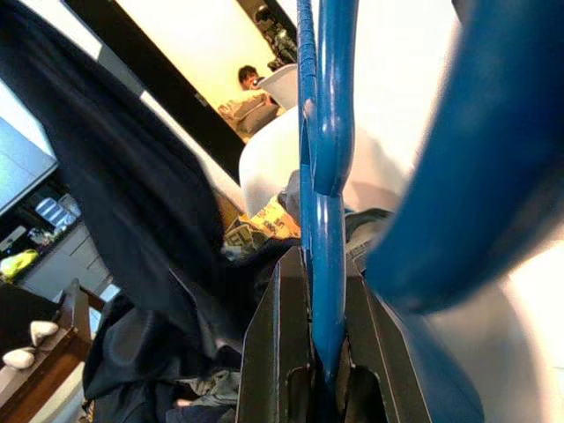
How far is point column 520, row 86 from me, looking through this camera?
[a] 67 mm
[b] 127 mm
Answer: [a] 67 mm
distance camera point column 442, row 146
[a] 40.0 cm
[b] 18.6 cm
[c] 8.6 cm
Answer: [c] 8.6 cm
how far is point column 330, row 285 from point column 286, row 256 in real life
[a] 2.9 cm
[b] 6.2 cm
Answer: [a] 2.9 cm
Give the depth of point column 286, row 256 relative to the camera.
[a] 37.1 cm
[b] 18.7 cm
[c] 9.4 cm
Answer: [c] 9.4 cm
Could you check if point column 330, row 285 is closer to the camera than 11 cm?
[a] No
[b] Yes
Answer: [b] Yes
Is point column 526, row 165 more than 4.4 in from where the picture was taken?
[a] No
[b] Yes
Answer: [a] No
